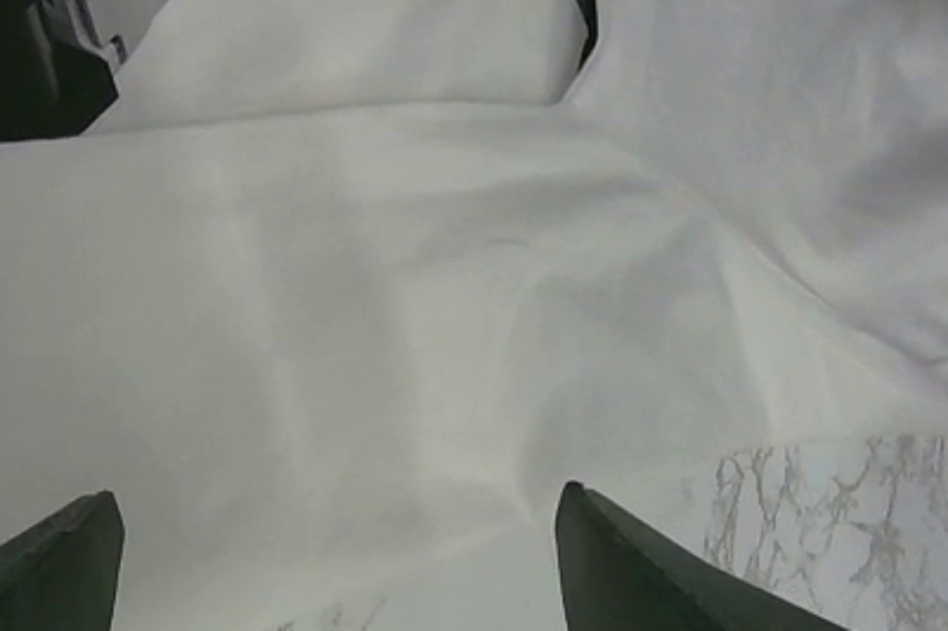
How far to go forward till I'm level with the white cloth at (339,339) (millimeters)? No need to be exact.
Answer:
approx. 70 millimeters
